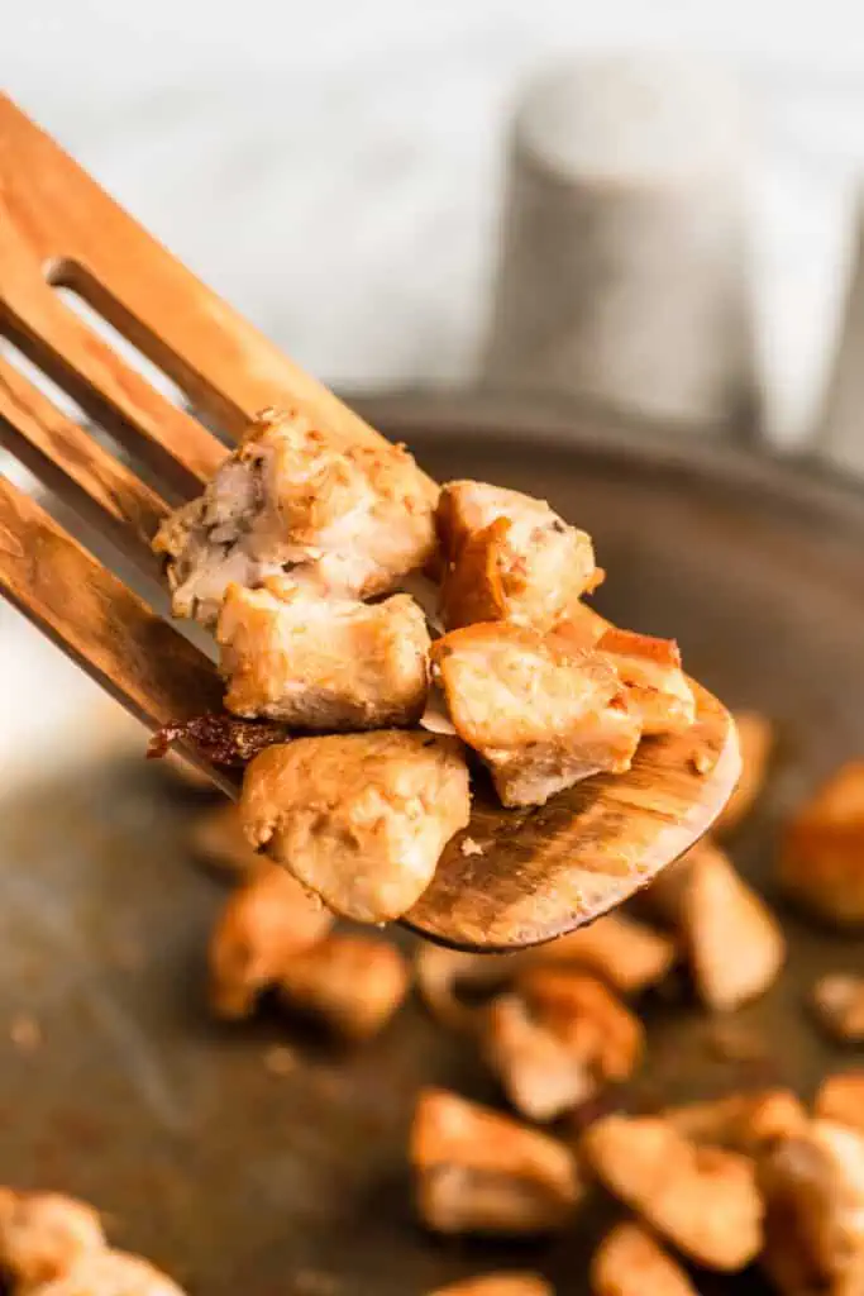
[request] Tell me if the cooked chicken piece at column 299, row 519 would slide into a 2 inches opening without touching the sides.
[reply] Yes.
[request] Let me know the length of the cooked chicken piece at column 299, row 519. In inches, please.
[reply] Best guess, 1.3 inches.
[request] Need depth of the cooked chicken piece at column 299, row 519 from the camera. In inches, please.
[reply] The camera is 11.2 inches from the cooked chicken piece at column 299, row 519.
